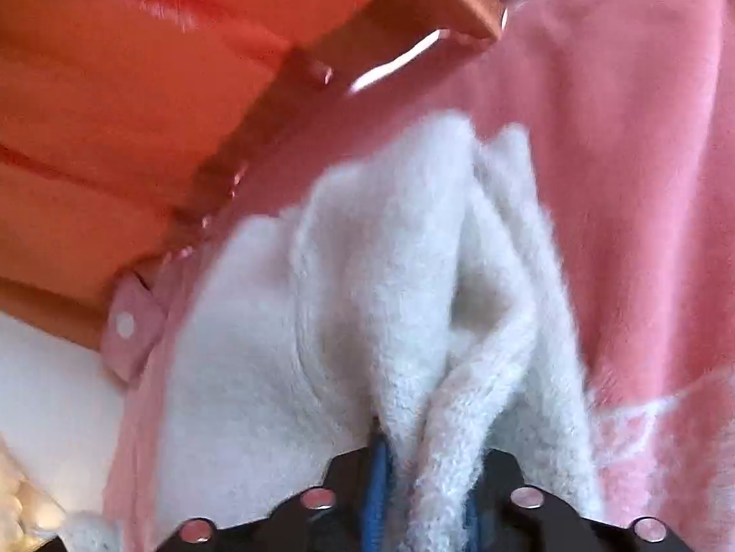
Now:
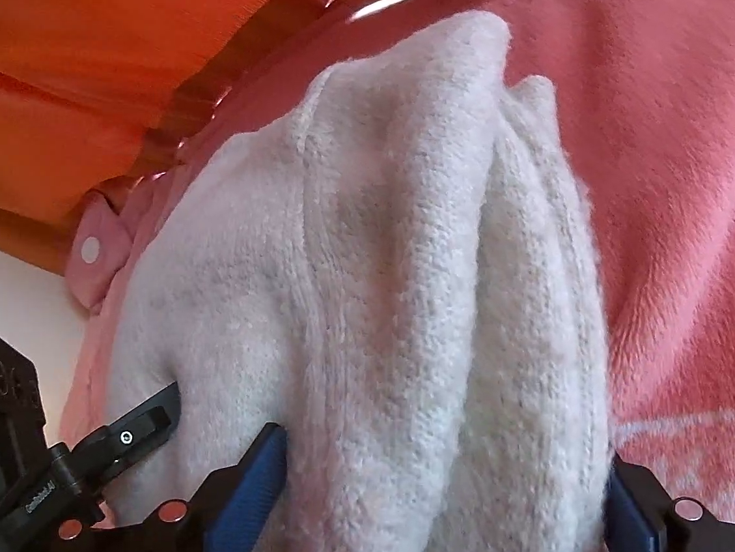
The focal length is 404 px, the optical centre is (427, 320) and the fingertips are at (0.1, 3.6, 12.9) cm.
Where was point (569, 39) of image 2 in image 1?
[536, 84]
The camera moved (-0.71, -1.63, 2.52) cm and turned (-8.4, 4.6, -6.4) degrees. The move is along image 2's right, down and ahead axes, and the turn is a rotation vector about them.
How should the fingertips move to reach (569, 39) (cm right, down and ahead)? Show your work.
In image 1: (536, 84)
Lens distortion: too large to triangulate
Depth by eye ≈ 16.4 cm
Right of the camera ≈ 7.4 cm
Down from the camera ≈ -14.7 cm
Offset = (right, down, depth) − fingertips = (7.4, -14.7, 16.4) − (0.1, 3.6, 12.9) = (7.3, -18.3, 3.5) cm
Between the fingers? no
